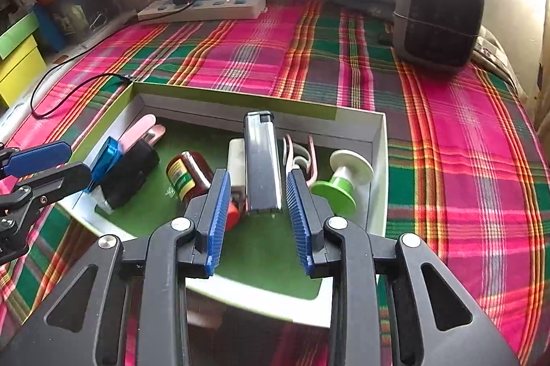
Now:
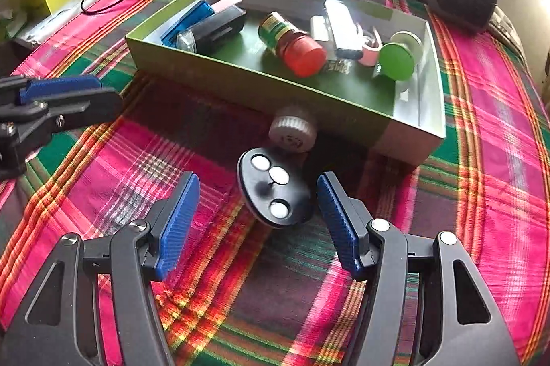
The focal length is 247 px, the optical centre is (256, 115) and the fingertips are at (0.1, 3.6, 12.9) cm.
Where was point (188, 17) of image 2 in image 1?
[97, 164]
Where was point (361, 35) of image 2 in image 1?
[290, 159]
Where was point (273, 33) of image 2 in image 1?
[177, 188]
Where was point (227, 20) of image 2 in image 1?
[135, 162]
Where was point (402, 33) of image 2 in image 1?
[343, 153]
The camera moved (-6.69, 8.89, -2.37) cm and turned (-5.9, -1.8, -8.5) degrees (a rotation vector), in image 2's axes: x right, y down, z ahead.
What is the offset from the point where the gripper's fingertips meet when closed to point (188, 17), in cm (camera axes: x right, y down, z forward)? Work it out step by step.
Same point in image 1: (97, 164)
Lens distortion: too large to triangulate
Depth ≈ 19.7 cm
Right of the camera ≈ -5.9 cm
Down from the camera ≈ -8.5 cm
From the fingertips = (right, down, depth) - fingertips = (-5.9, -8.5, 19.7) - (0.1, 3.6, 12.9) = (-6.0, -12.1, 6.8) cm
Would closing now pinch that exact spot? no
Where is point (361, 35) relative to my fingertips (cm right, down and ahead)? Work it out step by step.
Same point in image 1: (290, 159)
Lens distortion: too large to triangulate
Depth ≈ 19.6 cm
Right of the camera ≈ 9.3 cm
Down from the camera ≈ -7.1 cm
From the fingertips = (right, down, depth) - fingertips = (9.3, -7.1, 19.6) - (0.1, 3.6, 12.9) = (9.2, -10.7, 6.7) cm
Would closing now pinch that exact spot? no
